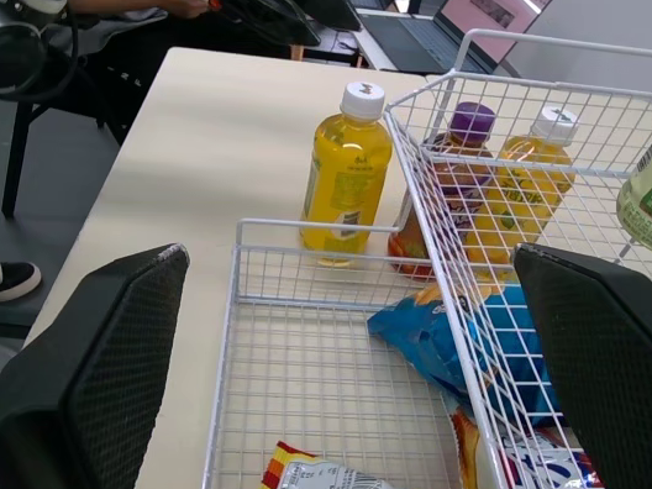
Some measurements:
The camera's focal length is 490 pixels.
the purple cap at (x=472, y=119) width estimate	0.9 inches
